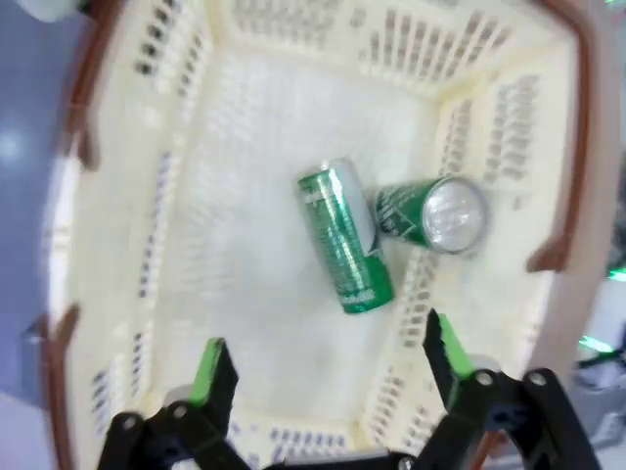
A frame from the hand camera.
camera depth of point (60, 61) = 0.271 m.
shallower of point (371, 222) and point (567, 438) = Point (567, 438).
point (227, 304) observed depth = 0.337 m.
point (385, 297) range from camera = 0.302 m.
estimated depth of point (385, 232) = 0.312 m.
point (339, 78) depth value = 0.323 m.
